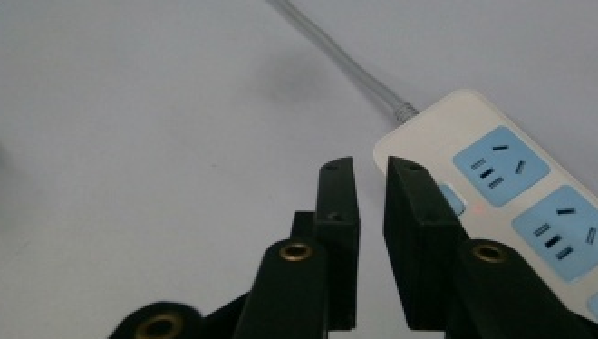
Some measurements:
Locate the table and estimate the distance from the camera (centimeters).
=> (109,124), 32.8 cm
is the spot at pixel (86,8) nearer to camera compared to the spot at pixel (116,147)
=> no
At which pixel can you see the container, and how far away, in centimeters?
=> not in view
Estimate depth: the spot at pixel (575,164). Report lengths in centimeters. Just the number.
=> 20.2
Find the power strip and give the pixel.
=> (540,214)
